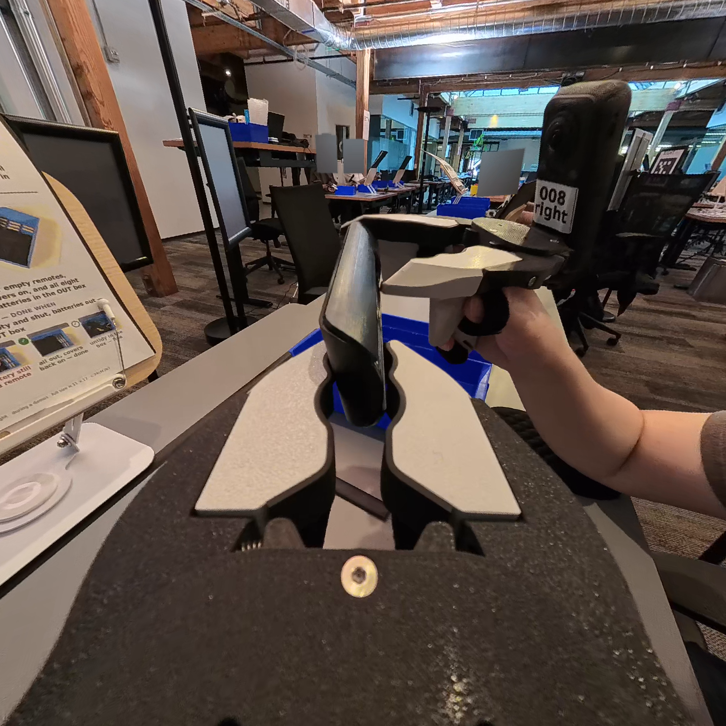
the stand at (59, 314) to point (176, 94) dist: 1791 mm
depth of the stand at (59, 314): 303 mm
farther from camera (the dark flat strip at (361, 499) vs the black remote at (353, 314)): the dark flat strip
the grey table at (196, 392) distance to camera: 538 mm
z offset point (360, 10) from point (624, 238): 2970 mm
farther from viewpoint point (108, 43) vs point (204, 127): point (108, 43)
greater camera distance (point (176, 94), point (211, 169)): point (176, 94)
